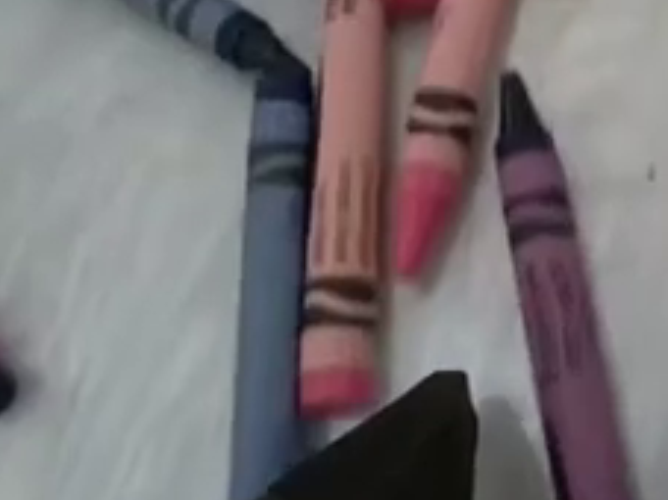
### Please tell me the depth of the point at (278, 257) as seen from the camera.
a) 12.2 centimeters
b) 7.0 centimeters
a) 12.2 centimeters

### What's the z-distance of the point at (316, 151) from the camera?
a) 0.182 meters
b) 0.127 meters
b) 0.127 meters

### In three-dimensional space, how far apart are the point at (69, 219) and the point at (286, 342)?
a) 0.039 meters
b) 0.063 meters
a) 0.039 meters

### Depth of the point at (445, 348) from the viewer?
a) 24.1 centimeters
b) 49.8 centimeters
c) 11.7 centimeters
c) 11.7 centimeters

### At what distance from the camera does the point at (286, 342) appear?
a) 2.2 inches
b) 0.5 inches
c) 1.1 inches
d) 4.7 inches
d) 4.7 inches

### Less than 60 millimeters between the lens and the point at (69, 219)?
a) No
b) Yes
a) No

